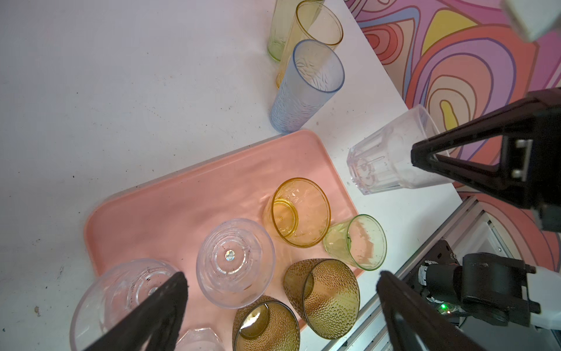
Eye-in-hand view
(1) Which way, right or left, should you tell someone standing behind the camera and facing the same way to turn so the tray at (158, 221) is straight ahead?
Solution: Left
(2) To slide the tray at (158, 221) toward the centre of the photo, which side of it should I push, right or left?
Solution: Left
